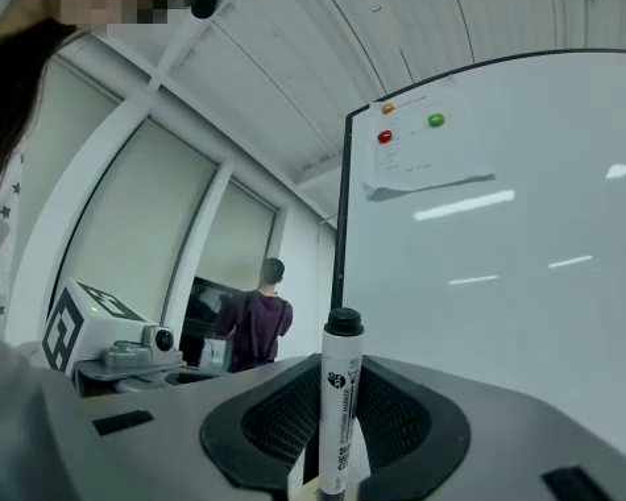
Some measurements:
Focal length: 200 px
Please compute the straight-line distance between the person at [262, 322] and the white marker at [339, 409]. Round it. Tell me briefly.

They're about 1.3 m apart.

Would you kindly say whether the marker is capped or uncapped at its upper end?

The marker's upper end is capped.

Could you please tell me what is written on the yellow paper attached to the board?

The paper attached to the board is actually white, not yellow, and its writing is too faint to read.

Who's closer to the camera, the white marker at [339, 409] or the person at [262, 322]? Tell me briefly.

The white marker, it seems.

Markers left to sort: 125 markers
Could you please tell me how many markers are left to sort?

125 markers

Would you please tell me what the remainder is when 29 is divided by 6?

The remainder is 5

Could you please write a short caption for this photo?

A robotic gripper holds up a marker in a bright room while someone stands in the background.

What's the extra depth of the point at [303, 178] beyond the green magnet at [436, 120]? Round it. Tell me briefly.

1.9 m, approximately.

